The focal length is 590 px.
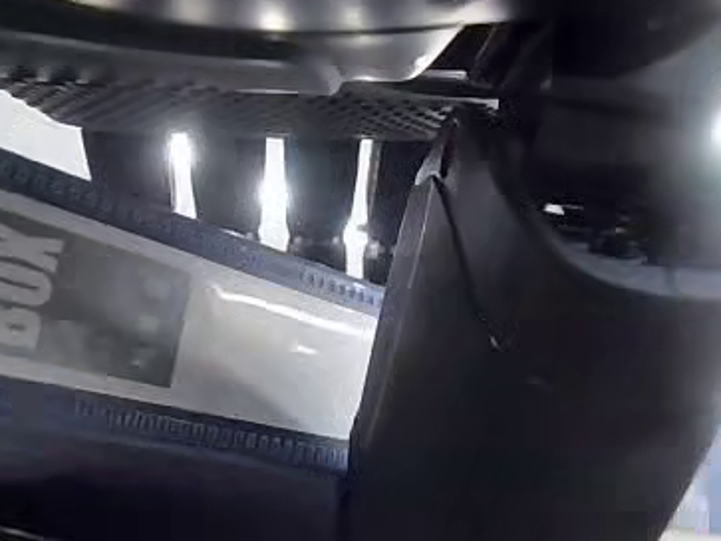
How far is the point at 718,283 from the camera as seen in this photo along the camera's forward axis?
1.90 inches

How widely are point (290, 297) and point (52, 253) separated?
36mm

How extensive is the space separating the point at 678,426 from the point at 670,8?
3.5 cm

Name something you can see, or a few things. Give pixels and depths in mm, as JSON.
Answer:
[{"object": "pale label", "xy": [2, 277], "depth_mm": 75}]

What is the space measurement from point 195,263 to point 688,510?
13.1cm

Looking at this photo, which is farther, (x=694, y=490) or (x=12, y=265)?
(x=694, y=490)

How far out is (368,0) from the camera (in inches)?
1.93

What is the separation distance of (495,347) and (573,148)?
1.8 cm

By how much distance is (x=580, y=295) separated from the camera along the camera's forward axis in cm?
4.8

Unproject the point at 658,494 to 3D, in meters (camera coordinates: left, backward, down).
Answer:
(-0.029, -0.059, 0.022)

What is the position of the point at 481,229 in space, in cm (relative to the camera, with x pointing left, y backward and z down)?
(-1.0, -5.2, -0.3)

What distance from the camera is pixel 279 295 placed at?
0.10m

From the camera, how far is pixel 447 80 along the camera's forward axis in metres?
0.08

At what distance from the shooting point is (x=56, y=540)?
11.4cm

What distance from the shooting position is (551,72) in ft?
0.17

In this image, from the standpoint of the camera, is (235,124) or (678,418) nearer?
(678,418)

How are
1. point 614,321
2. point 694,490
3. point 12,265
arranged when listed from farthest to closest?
point 694,490 → point 12,265 → point 614,321

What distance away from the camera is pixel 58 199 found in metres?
0.08
